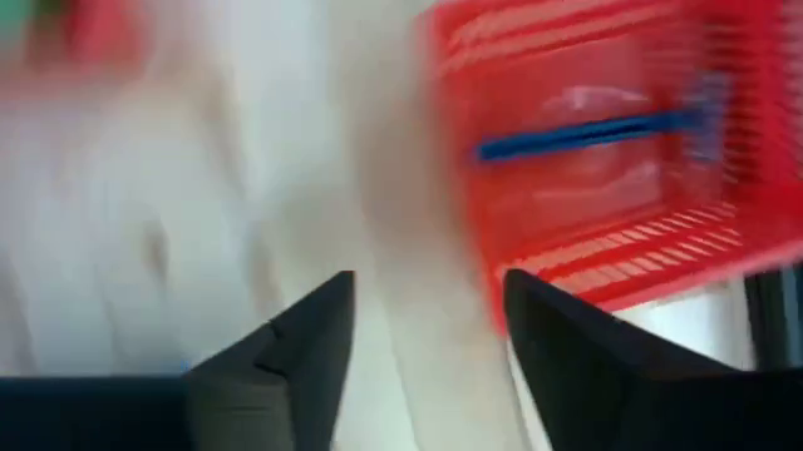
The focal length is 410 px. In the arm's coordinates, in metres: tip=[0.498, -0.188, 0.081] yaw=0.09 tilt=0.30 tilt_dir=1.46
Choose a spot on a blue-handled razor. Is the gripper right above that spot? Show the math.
Blue-handled razor: pixel (584, 130)
Going straight down, the gripper lands at: (411, 252)
Gap right in the picture ≈ 0.083 m
Gap up in the picture ≈ 0.058 m
Picture right, in the arm's axes = (cos(yaw), sin(yaw)) = (cos(0.09), sin(0.09)) = (0.996, 0.090)
Picture up, in the arm's axes = (-sin(yaw), cos(yaw)) = (-0.090, 0.996)
Move = gap right · picture right + gap up · picture up = 0.083 · (0.996, 0.090) + 0.058 · (-0.090, 0.996) = (0.077, 0.065) m
Target = tip + move = (0.498, -0.188) + (0.077, 0.065) = (0.575, -0.123) m
Length of the move = √(0.077² + 0.065²) = 0.101 m
Lined up (within 0.02 m)? 0.101 ≥ 0.02, so no
